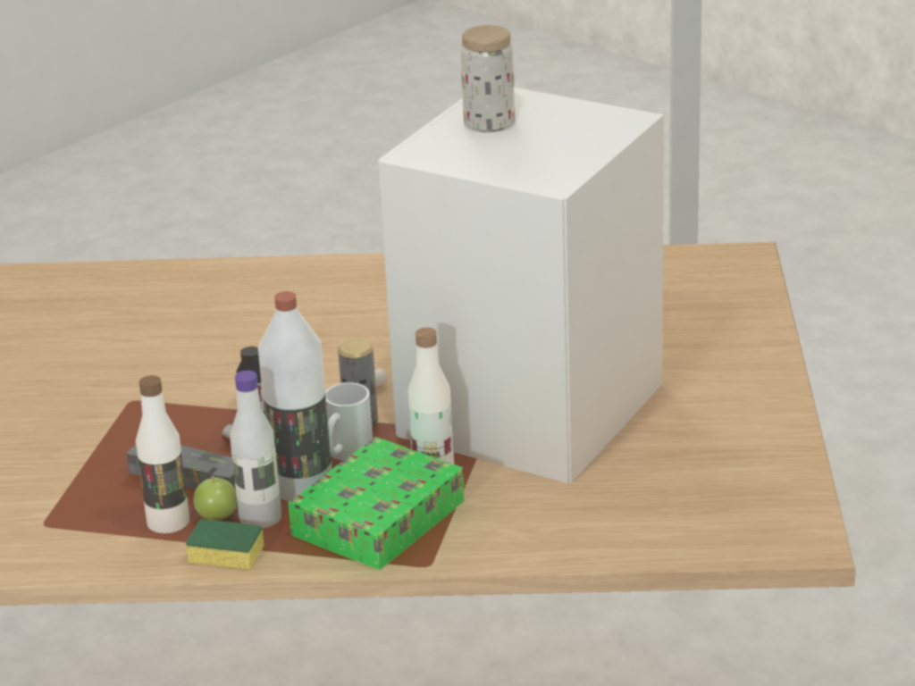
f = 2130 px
Compute the norm of the vector from the spot at 535,470 to the sponge near 224,544. I need it in feet. ~1.6 feet
Compute the norm of the vector from the bottle near 295,397 to the box near 376,502. I need it in feet. ~0.6 feet
Compute the norm of the vector from the spot at 555,236 to the spot at 910,269. I need it in feet. ~8.1 feet
Compute the norm of the vector from the spot at 579,472 to the spot at 425,385. I need it in feet. ~0.9 feet
Compute the norm of the vector from the spot at 524,81 to the spot at 860,543. I need it in feet. ~8.1 feet
